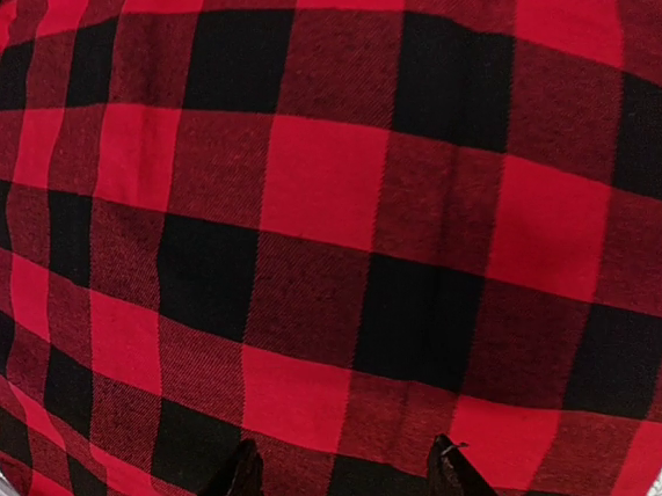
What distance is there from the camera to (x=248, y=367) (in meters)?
0.144

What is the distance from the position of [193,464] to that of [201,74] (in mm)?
166

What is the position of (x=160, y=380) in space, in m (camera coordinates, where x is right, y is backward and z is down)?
(-0.074, -0.155, 0.057)

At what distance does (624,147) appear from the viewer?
0.345 ft

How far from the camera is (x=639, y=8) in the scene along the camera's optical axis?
0.095 meters

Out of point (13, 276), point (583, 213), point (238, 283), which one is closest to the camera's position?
point (583, 213)

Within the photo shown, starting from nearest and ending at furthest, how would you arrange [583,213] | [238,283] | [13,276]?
1. [583,213]
2. [238,283]
3. [13,276]

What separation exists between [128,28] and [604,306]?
0.733ft

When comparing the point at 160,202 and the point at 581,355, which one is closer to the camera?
the point at 581,355

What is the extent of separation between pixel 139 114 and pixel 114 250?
0.195 ft

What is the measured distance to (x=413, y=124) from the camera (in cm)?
12.2

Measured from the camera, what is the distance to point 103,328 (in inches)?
6.33

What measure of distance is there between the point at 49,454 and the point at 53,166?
0.183 metres

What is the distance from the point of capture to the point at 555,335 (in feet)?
0.383

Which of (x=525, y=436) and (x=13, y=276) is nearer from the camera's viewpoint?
(x=525, y=436)

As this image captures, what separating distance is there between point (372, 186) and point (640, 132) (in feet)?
0.321

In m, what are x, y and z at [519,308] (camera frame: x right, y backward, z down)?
(0.062, -0.119, 0.020)

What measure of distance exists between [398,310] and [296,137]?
68 millimetres

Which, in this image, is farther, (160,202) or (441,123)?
(160,202)

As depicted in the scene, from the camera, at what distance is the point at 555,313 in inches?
4.58

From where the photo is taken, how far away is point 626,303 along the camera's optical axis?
4.30 inches

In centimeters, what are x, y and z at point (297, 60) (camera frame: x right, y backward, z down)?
(-1.2, -12.9, -6.6)

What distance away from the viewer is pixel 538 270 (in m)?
0.117
